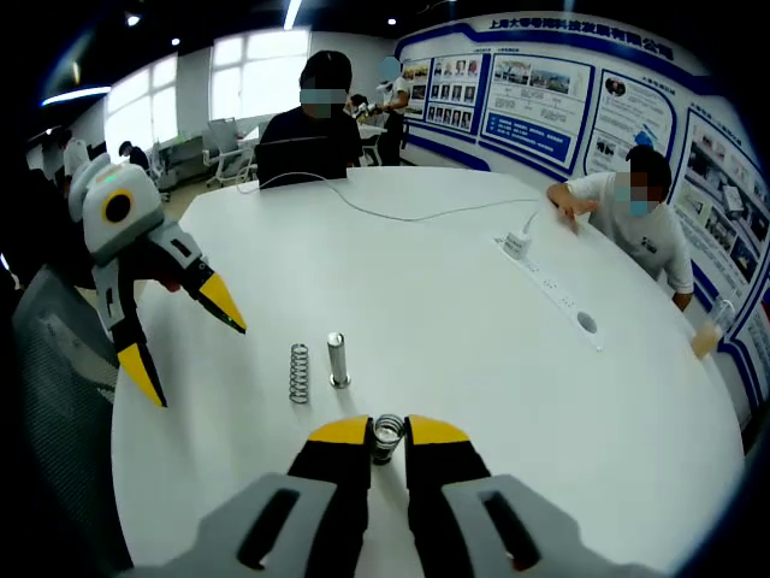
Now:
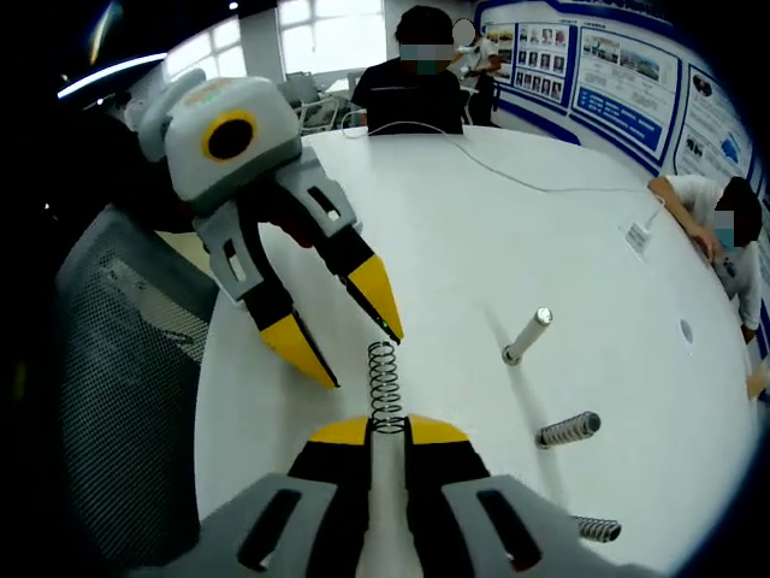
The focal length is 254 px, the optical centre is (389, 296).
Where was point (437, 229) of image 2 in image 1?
[289, 274]
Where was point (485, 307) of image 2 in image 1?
[319, 339]
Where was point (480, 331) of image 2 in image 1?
[311, 361]
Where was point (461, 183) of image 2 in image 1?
[325, 227]
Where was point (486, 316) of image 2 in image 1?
[319, 346]
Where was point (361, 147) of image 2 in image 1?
[253, 200]
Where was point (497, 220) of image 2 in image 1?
[349, 258]
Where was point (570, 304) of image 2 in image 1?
[415, 324]
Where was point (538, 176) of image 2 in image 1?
[410, 207]
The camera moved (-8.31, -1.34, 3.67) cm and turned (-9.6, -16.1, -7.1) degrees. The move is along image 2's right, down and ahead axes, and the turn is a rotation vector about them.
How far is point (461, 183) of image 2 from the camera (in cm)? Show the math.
In image 1: (325, 227)
Lens distortion: too large to triangulate
Estimated depth ≈ 33.8 cm
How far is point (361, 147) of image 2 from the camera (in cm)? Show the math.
In image 1: (253, 200)
Lens distortion: too large to triangulate
Estimated depth ≈ 44.6 cm
